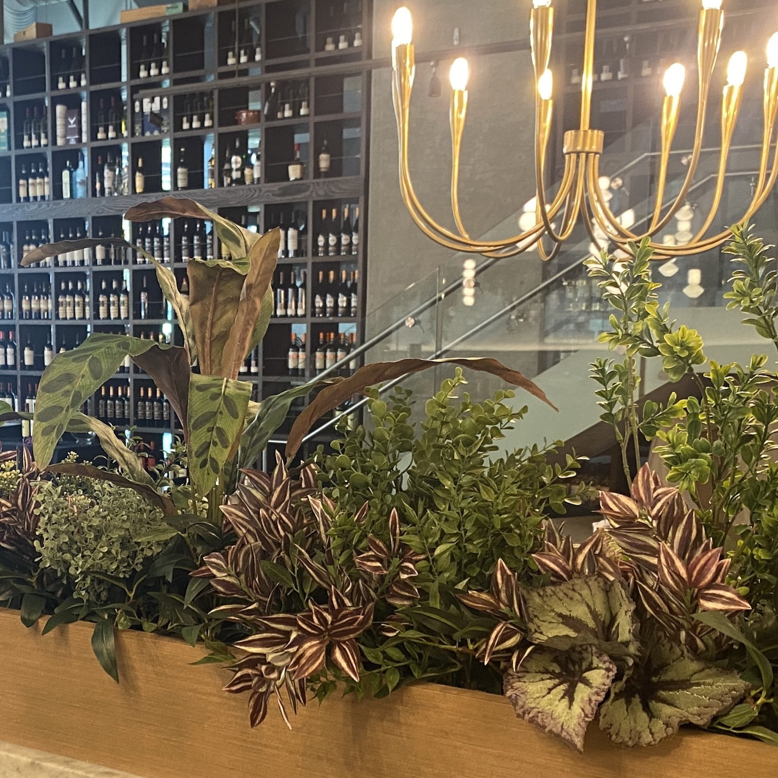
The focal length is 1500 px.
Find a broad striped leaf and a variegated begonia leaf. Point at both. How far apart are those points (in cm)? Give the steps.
Broad striped leaf: at (387, 376), depth ≈ 194.6 cm
Variegated begonia leaf: at (668, 697), depth ≈ 163.8 cm
Offset in the image plane ≈ 50.2 cm
Depth offset = 194.6 − 163.8 = 30.8 cm
Straight-line distance = √(offset in the image plane² + depth offset²) = √(50.2² + 30.8²) = 58.9 cm
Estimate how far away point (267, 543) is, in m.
1.87
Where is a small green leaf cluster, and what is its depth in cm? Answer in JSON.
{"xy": [444, 484], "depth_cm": 177.1}
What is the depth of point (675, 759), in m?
1.63
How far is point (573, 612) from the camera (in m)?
1.69
